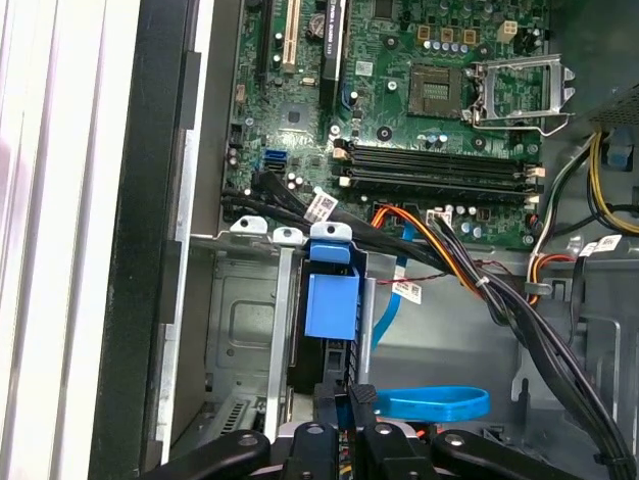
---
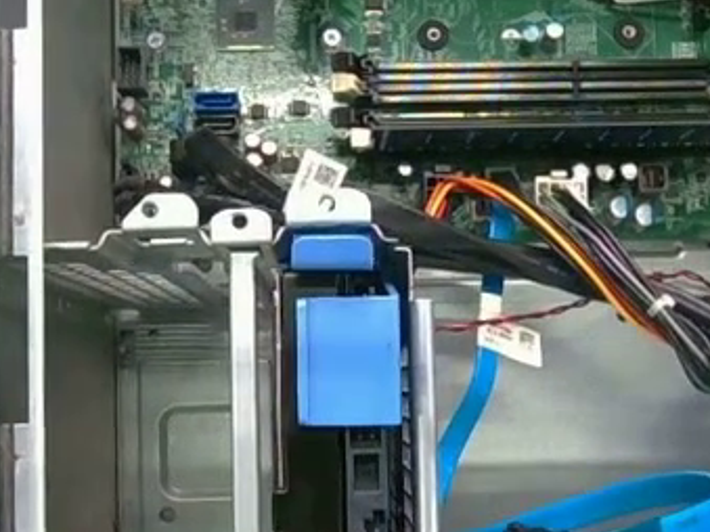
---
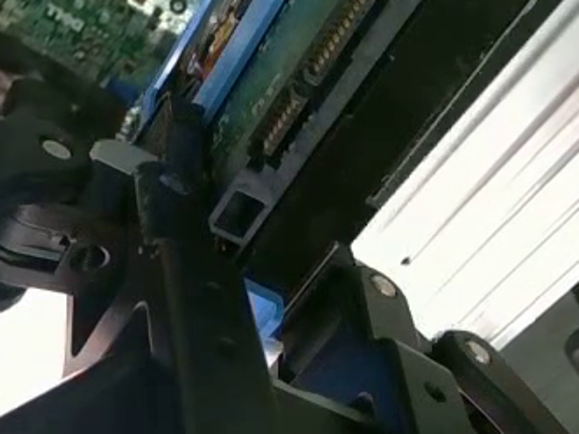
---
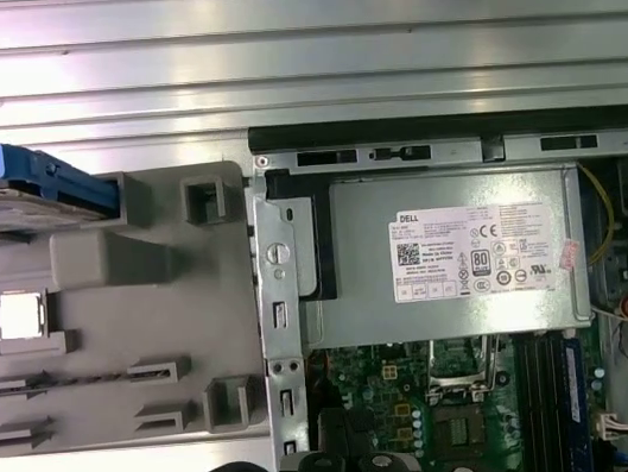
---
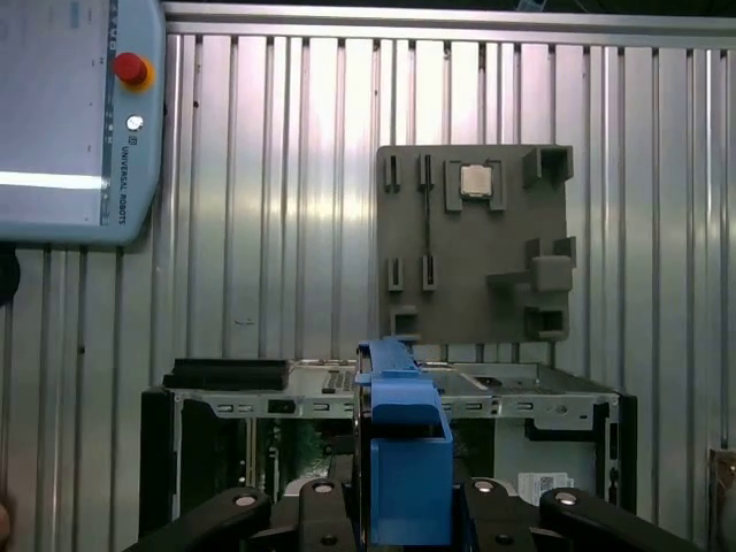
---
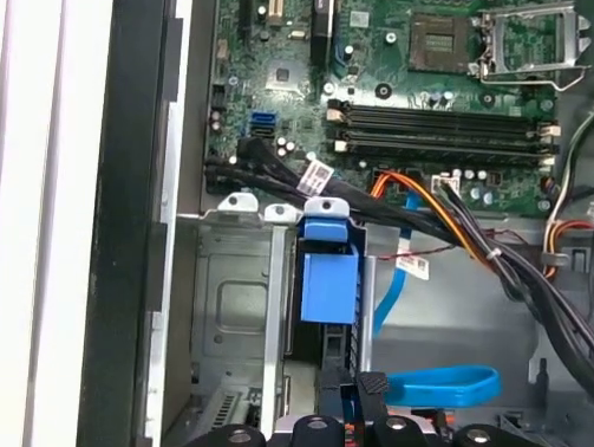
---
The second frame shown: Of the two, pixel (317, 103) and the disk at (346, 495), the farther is pixel (317, 103).
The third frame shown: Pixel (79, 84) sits 41.8 cm from the camera.
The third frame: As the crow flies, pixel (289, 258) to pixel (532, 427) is 5.0 cm.
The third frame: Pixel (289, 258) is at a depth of 13.5 cm.
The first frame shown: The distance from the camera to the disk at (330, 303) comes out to 16.6 cm.
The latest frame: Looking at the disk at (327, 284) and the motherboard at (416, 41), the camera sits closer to the disk.
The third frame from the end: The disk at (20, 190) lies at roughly 22.8 cm from the camera.
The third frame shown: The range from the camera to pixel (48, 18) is 44.8 cm.
